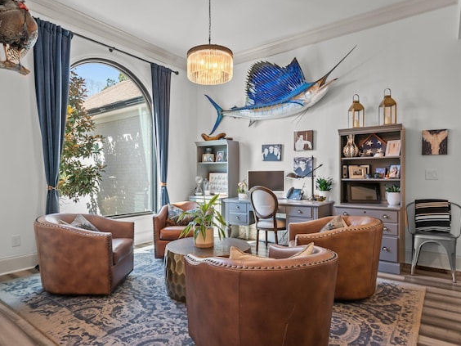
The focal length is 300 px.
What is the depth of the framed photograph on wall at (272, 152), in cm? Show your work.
Edges: (261, 152), (282, 152)
True size: about 35.6 cm
Size in the image = 282 - 261 = 21 px
Depth = focal length * true size / size in the image = 300 * 35.6 / 21 = 508.6 cm
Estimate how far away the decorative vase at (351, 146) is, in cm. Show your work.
Edges: (350, 134), (350, 157)
True size: about 31.9 cm
Size in the image = 157 - 134 = 23 px
Depth = focal length * true size / size in the image = 300 * 31.9 / 23 = 416.1 cm
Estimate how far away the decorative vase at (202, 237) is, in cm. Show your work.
Edges: (207, 227), (207, 248)
True size: about 20.8 cm
Size in the image = 248 - 227 = 21 px
Depth = focal length * true size / size in the image = 300 * 20.8 / 21 = 297.1 cm
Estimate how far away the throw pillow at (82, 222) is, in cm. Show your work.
Edges: (70, 223), (99, 231)
True size: about 32.0 cm
Size in the image = sqrt((99 - 70)^2 + (231 - 223)^2) = 30 px
Depth = focal length * true size / size in the image = 300 * 32.0 / 30 = 320.0 cm
